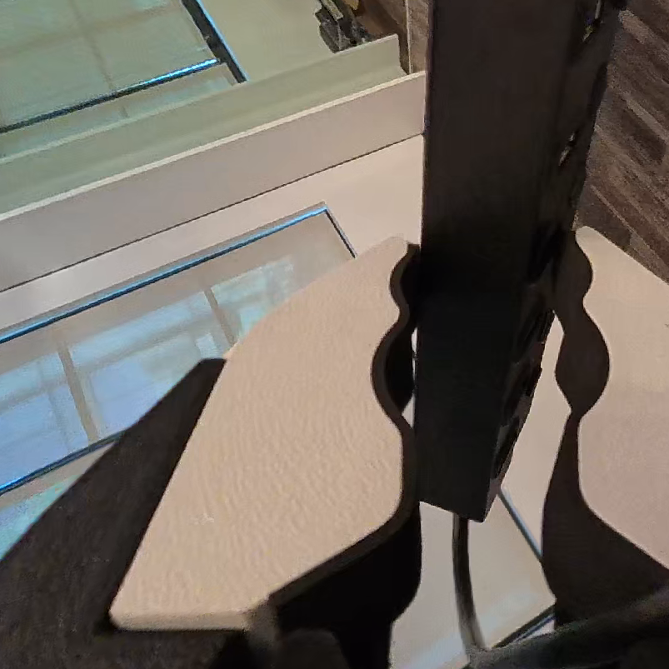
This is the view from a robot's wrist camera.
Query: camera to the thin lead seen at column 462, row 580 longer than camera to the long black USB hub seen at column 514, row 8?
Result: Yes
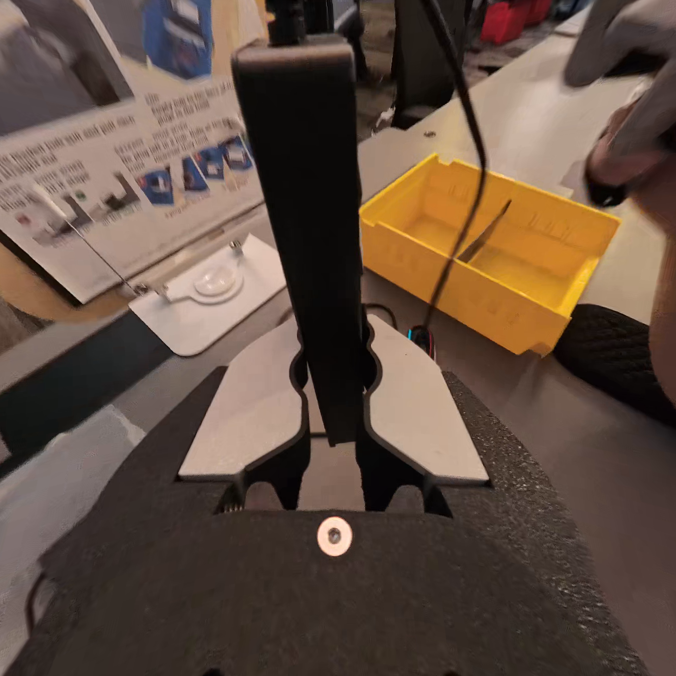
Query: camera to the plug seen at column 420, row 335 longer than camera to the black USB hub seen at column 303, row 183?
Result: Yes
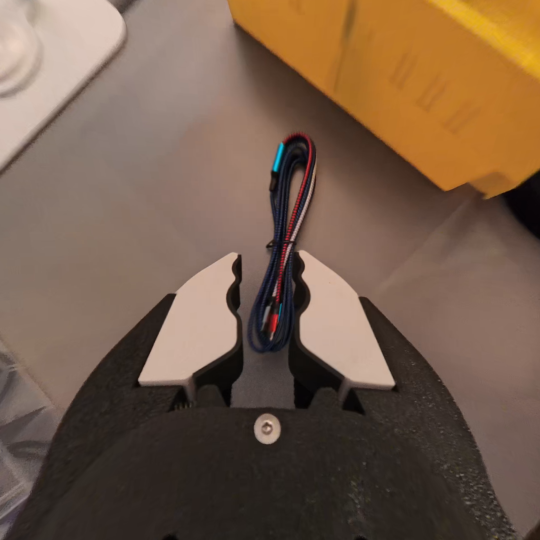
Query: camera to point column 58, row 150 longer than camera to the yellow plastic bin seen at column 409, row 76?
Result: Yes
